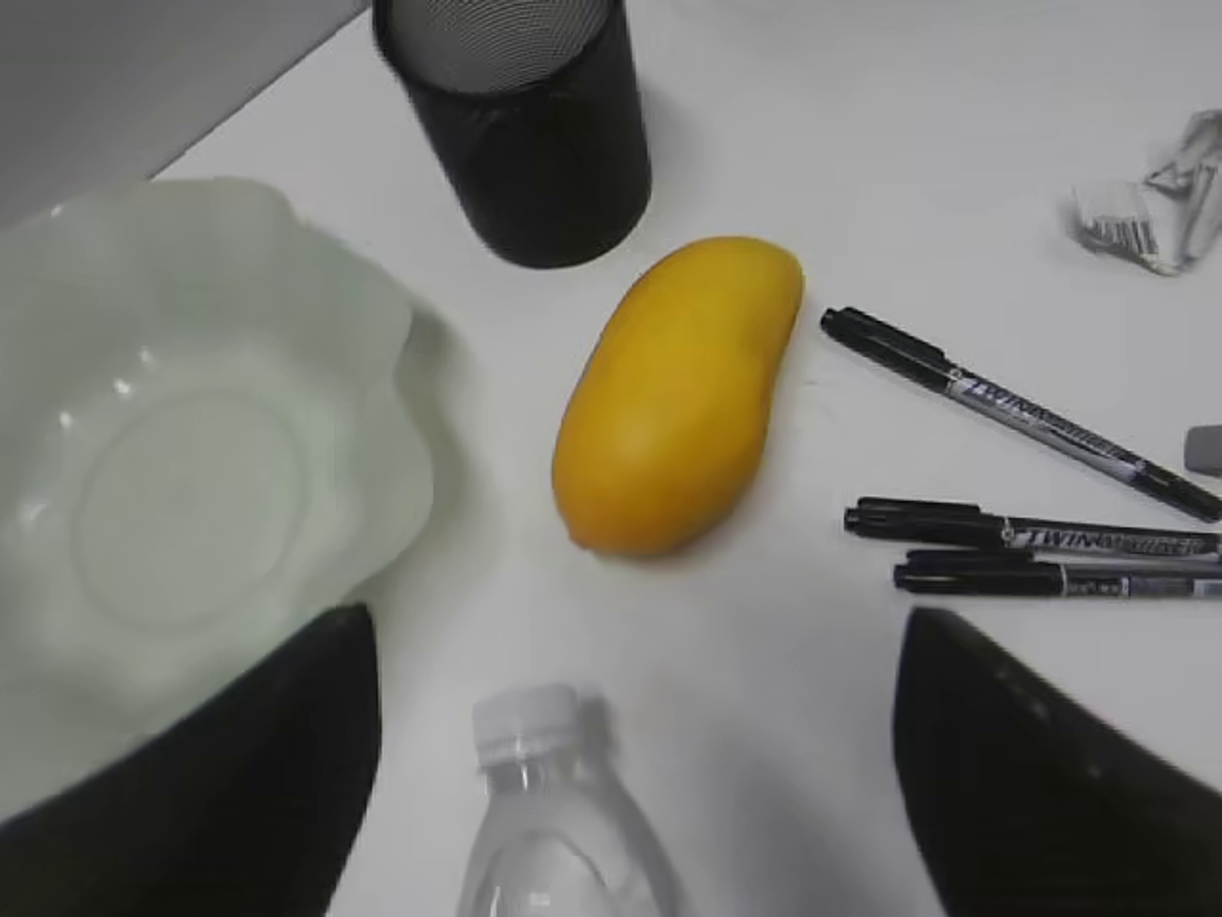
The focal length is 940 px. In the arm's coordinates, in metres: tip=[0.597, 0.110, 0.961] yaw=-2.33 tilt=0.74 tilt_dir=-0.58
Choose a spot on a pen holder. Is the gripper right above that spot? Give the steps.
Pen holder: pixel (514, 125)
Spot straight below the gripper: (710, 746)
Gap right in the image ≈ -0.052 m
Gap up in the image ≈ 0.180 m
Image right, in the arm's axes = (cos(yaw), sin(yaw)) = (cos(-2.33), sin(-2.33)) = (-0.688, -0.725)
Image up, in the arm's axes = (-sin(yaw), cos(yaw)) = (0.725, -0.688)
Move = gap right × image right + gap up × image up = -0.052 × (-0.688, -0.725) + 0.180 × (0.725, -0.688) = (0.166, -0.086) m
Goal = tip + move = (0.597, 0.110) + (0.166, -0.086) = (0.763, 0.024) m
Length of the move = √(0.166² + (-0.086)²) = 0.187 m
Lined up (within 0.02 m)? 0.187 ≥ 0.02, so no
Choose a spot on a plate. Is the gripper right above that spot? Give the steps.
Plate: pixel (193, 459)
Spot straight below the gripper: (710, 746)
Gap right in the image ≈ -0.195 m
Gap up in the image ≈ 0.103 m
Image right, in the arm's axes = (cos(yaw), sin(yaw)) = (cos(-2.33), sin(-2.33)) = (-0.688, -0.725)
Image up, in the arm's axes = (-sin(yaw), cos(yaw)) = (0.725, -0.688)
Move = gap right × image right + gap up × image up = -0.195 × (-0.688, -0.725) + 0.103 × (0.725, -0.688) = (0.209, 0.071) m
Goal = tip + move = (0.597, 0.110) + (0.209, 0.071) = (0.806, 0.181) m
Length of the move = √(0.209² + 0.071²) = 0.221 m
Lined up (within 0.02 m)? 0.221 ≥ 0.02, so no
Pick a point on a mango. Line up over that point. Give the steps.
Mango: pixel (678, 392)
Spot straight below the gripper: (710, 746)
Gap right in the image ≈ -0.004 m
Gap up in the image ≈ 0.099 m
Image right, in the arm's axes = (cos(yaw), sin(yaw)) = (cos(-2.33), sin(-2.33)) = (-0.688, -0.725)
Image up, in the arm's axes = (-sin(yaw), cos(yaw)) = (0.725, -0.688)
Move = gap right × image right + gap up × image up = -0.004 × (-0.688, -0.725) + 0.099 × (0.725, -0.688) = (0.075, -0.065) m
Goal = tip + move = (0.597, 0.110) + (0.075, -0.065) = (0.672, 0.045) m
Length of the move = √(0.075² + (-0.065)²) = 0.099 m
Already lined up (within 0.02 m)? 0.099 ≥ 0.02, so no
